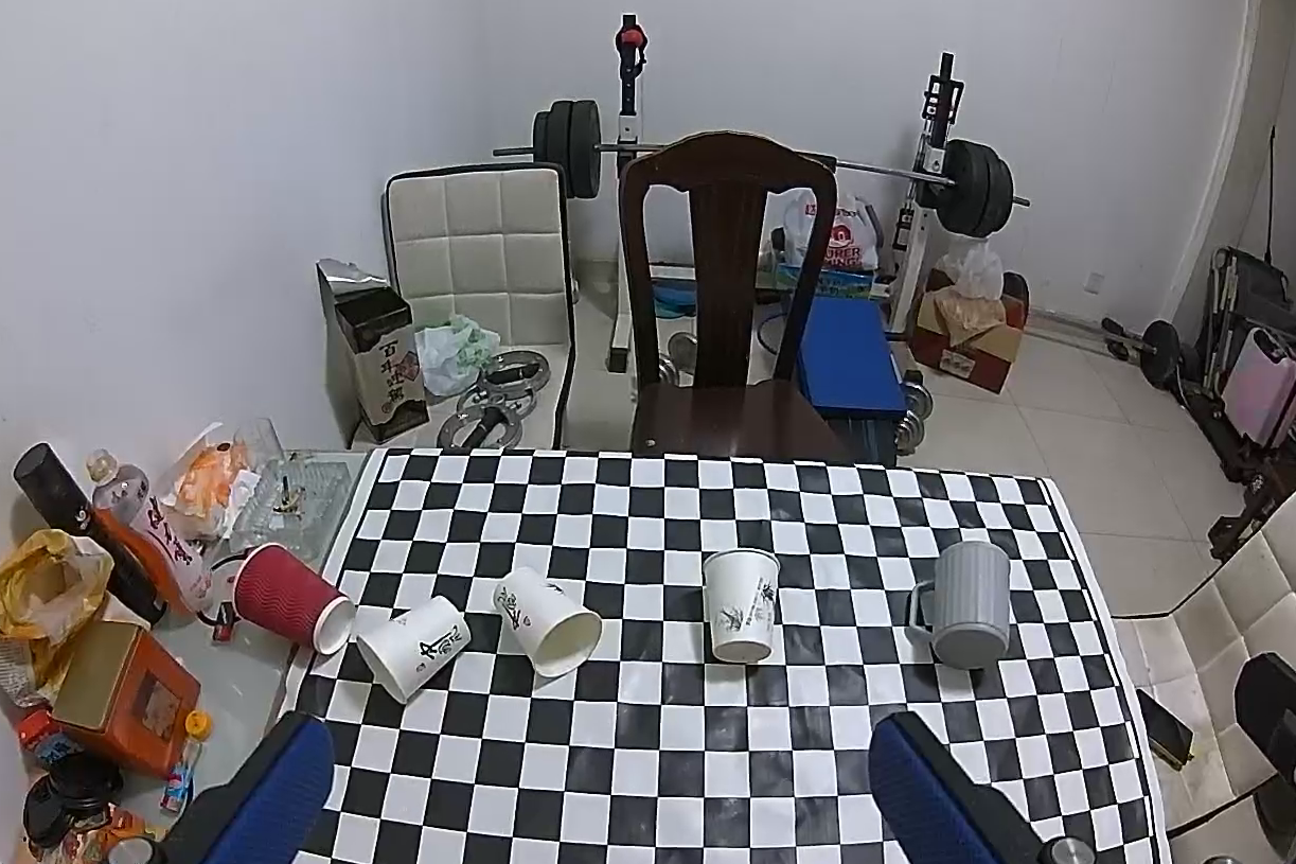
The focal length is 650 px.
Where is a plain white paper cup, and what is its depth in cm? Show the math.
Pixel: (742, 579)
Edges: (740, 549), (740, 663)
Size in the image = 663 - 549 = 114 px
Real size ≈ 9.7 cm
Distance = focal length × real size / size in the image = 650 × 9.7 / 114 = 55.3 cm
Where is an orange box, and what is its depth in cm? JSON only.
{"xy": [124, 699], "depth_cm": 42.5}
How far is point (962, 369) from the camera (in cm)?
186.1
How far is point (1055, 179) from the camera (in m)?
1.642
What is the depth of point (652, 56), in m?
1.578
